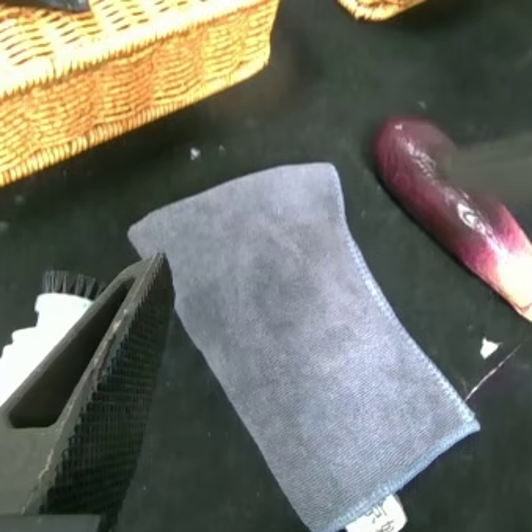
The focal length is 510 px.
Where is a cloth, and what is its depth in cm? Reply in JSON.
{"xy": [353, 413], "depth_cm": 23.8}
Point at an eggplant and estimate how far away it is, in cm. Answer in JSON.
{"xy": [470, 222], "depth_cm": 28.8}
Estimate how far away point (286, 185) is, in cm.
26.6
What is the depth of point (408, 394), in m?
0.255
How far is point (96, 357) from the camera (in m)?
0.085
